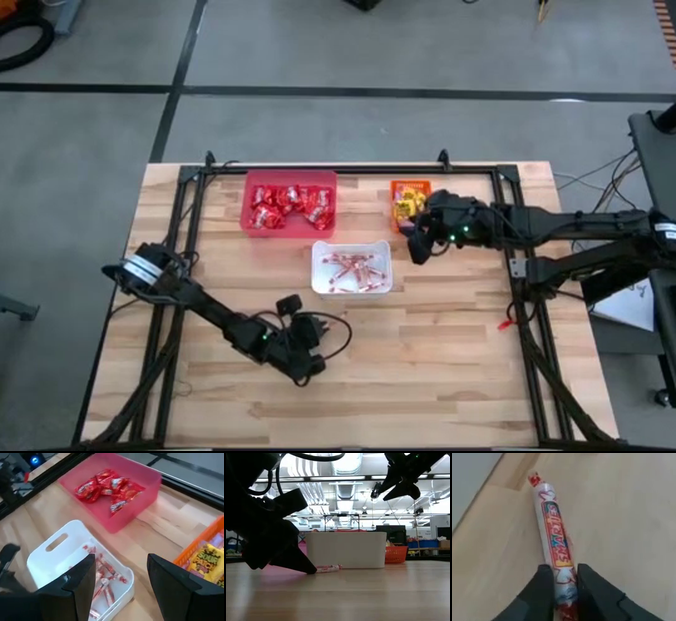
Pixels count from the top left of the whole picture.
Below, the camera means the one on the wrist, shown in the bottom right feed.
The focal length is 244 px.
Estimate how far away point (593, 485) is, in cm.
12.5
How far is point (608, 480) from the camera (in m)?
0.125
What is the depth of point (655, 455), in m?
0.128
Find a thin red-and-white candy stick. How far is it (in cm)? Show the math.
Pixel: (555, 543)
Edges: (547, 563), (572, 558)
Apparent size = sqrt((572 - 547)^2 + (563 - 558)^2) = 25 px
Physical size: about 1.1 cm
Distance = focal length * physical size / apparent size = 244 * 1.1 / 25 = 10.7 cm
